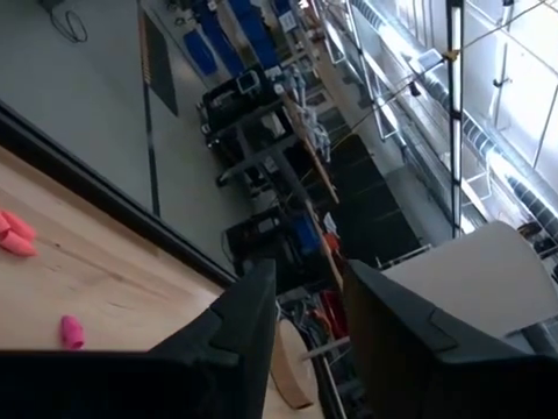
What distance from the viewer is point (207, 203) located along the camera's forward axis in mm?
3253

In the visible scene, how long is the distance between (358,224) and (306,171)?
82.0cm

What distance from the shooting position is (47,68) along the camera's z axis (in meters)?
1.93

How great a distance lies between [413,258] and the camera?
0.59 meters

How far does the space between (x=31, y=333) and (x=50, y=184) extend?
13.1 centimetres

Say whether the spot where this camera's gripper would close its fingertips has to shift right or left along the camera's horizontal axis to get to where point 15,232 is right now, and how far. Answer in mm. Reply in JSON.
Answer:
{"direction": "left", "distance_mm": 186}

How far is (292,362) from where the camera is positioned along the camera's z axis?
0.59 meters

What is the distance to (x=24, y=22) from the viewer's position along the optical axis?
1924mm

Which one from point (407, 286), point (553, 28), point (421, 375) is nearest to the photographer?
point (421, 375)

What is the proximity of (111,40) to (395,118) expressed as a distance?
328.1 cm

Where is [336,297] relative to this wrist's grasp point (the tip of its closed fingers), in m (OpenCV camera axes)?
(0.524, 0.795, 3.384)

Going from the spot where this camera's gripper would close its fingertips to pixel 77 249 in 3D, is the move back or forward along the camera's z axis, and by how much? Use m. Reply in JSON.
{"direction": "forward", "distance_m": 0.197}

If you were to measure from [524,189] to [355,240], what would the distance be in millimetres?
1713

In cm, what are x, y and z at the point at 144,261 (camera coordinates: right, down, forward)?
(-14.1, 5.4, 39.3)

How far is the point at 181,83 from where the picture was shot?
417.9 cm

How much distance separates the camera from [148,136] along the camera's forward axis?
8.892ft

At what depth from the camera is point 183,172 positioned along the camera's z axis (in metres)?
3.01

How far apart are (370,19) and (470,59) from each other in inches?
56.22

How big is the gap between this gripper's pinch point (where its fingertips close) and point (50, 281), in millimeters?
236

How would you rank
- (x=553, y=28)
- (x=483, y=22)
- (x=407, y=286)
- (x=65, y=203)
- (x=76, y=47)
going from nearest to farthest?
(x=65, y=203)
(x=407, y=286)
(x=76, y=47)
(x=553, y=28)
(x=483, y=22)

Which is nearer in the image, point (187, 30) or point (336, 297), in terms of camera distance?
point (336, 297)

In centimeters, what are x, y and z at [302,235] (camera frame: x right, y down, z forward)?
(20.8, 23.0, 331.1)

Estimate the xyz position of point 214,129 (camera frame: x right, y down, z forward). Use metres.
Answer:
(-0.697, -0.860, 4.077)

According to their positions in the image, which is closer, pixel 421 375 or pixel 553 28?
pixel 421 375

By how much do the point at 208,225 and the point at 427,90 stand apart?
2.91m

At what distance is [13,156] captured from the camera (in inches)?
11.34

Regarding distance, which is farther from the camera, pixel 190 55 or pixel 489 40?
pixel 190 55
